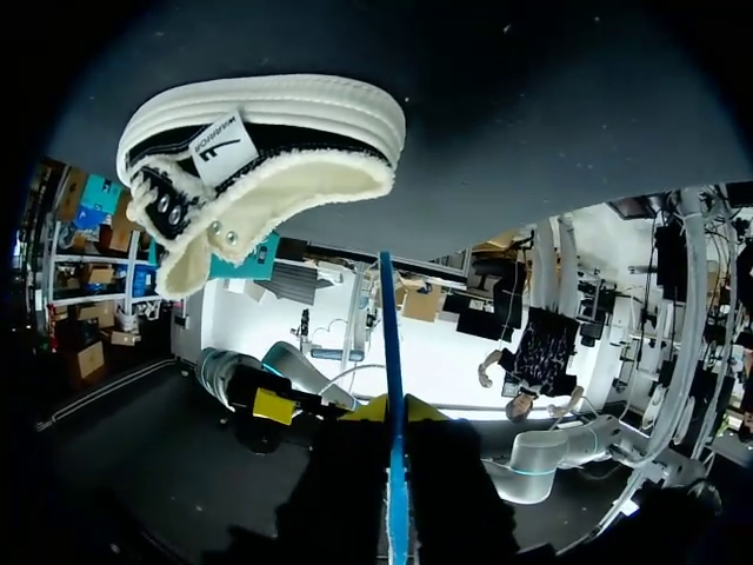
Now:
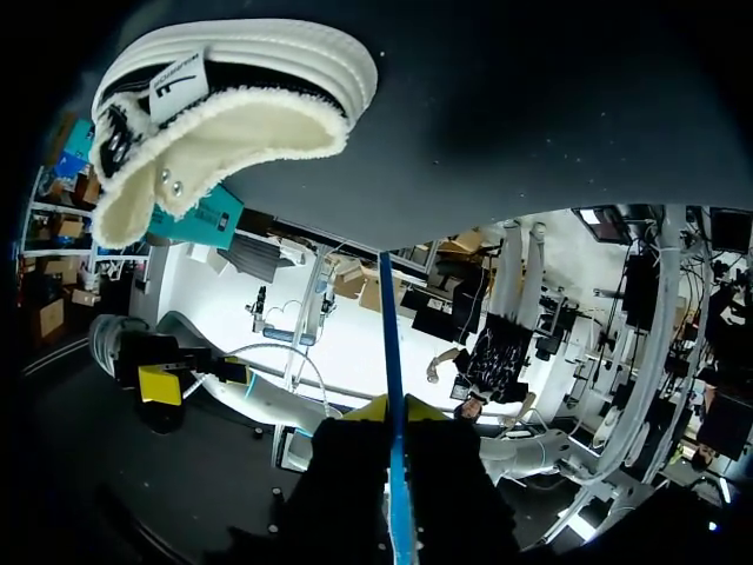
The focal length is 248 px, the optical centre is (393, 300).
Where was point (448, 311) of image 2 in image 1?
[490, 310]
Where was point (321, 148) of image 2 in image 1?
[369, 191]
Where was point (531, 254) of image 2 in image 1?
[562, 241]
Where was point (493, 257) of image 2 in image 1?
[526, 249]
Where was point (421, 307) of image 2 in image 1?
[463, 310]
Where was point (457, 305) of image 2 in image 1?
[498, 303]
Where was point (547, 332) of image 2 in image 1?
[589, 318]
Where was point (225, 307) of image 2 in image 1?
[269, 333]
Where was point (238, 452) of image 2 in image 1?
[293, 471]
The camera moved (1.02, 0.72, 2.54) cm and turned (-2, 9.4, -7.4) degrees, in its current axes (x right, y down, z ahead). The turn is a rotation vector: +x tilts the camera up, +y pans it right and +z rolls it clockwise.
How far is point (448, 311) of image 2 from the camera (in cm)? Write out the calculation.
Match in image 1: (490, 310)
Lens distortion: small
Corrected for the turn = (490, 310) rotated by (2, -9.4, 7.4) degrees = (444, 310)
Parallax in x = 444 − 448 = -4 px, too small to triangulate
Depth ≈ 313.7 cm
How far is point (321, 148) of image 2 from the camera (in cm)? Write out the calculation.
Match in image 1: (369, 191)
Lens distortion: too large to triangulate
Depth ≈ 11.3 cm
